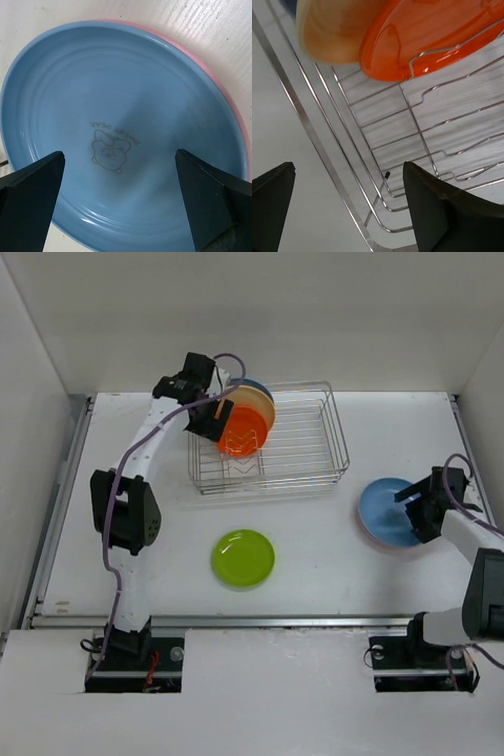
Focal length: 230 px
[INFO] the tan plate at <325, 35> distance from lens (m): 0.151
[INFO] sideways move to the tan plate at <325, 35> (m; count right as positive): -0.014
